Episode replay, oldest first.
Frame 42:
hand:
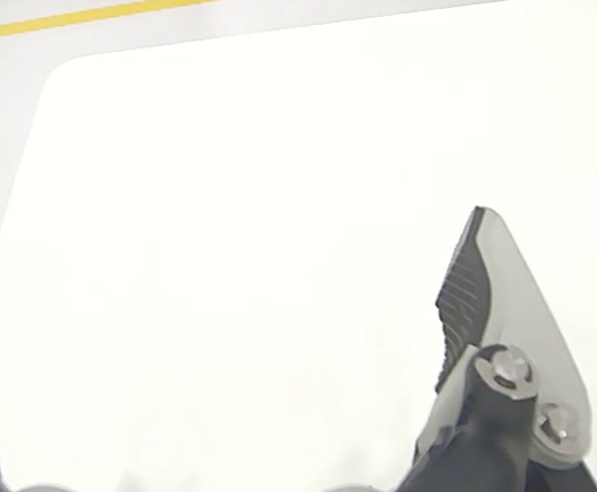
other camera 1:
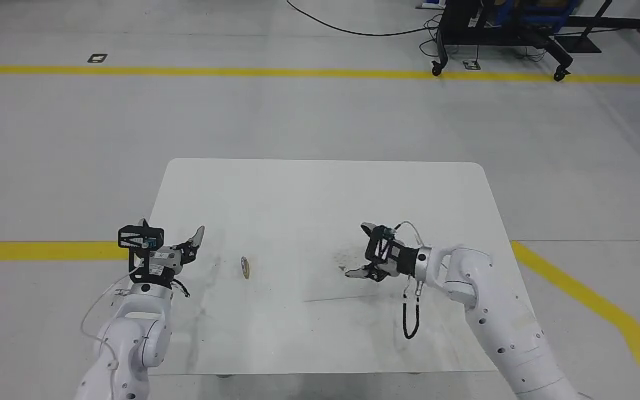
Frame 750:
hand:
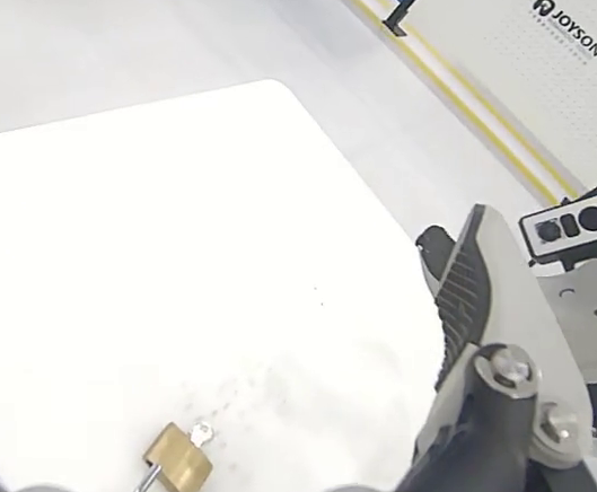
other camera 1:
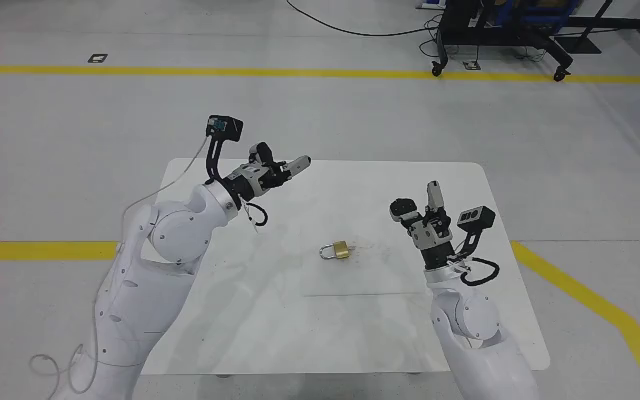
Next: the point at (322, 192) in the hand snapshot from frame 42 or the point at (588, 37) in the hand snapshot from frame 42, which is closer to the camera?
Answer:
the point at (322, 192) in the hand snapshot from frame 42
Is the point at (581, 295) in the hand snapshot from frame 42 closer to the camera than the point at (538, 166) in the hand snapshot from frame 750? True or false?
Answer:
true
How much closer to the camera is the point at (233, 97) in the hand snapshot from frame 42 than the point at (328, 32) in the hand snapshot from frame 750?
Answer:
2273 millimetres
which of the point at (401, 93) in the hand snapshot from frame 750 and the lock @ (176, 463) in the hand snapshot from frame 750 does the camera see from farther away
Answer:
the point at (401, 93) in the hand snapshot from frame 750
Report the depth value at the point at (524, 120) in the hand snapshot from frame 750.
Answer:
3002 millimetres
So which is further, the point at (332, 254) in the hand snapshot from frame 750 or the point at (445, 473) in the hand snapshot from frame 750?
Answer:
the point at (332, 254) in the hand snapshot from frame 750
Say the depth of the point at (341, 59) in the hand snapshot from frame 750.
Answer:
2572 millimetres
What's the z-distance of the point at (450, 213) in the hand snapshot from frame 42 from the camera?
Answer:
312 millimetres
